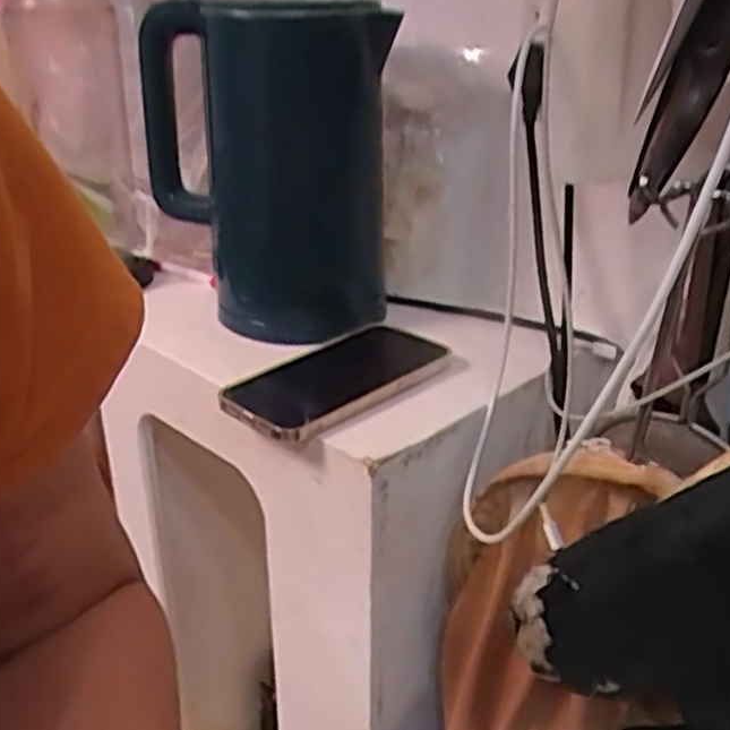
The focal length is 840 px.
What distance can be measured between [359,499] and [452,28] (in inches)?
18.21

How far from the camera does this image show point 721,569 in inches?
13.64

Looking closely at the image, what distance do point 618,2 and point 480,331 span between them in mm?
265

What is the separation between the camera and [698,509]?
0.342 meters

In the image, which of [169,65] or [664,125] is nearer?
[664,125]

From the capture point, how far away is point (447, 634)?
1.919 ft

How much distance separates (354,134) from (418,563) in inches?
12.43

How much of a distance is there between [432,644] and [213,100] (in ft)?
1.454

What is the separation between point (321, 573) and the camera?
56.5 centimetres

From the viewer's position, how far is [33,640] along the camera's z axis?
31.6cm

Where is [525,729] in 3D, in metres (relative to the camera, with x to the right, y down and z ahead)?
(0.104, 0.237, 0.544)

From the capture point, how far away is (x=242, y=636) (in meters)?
0.962

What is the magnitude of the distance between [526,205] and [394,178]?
0.135 meters

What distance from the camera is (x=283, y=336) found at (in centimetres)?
67.0

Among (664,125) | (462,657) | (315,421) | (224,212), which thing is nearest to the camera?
(664,125)

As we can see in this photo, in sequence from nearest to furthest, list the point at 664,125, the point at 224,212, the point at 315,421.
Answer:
the point at 664,125, the point at 315,421, the point at 224,212

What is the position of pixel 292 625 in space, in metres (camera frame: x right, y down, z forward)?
(-0.054, 0.195, 0.623)

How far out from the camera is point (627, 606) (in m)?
0.347

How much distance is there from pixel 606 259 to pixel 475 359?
0.120 metres

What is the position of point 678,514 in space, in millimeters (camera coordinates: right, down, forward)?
(127, 61, 343)

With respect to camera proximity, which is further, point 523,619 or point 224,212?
point 224,212

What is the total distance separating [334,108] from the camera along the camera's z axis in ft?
2.033
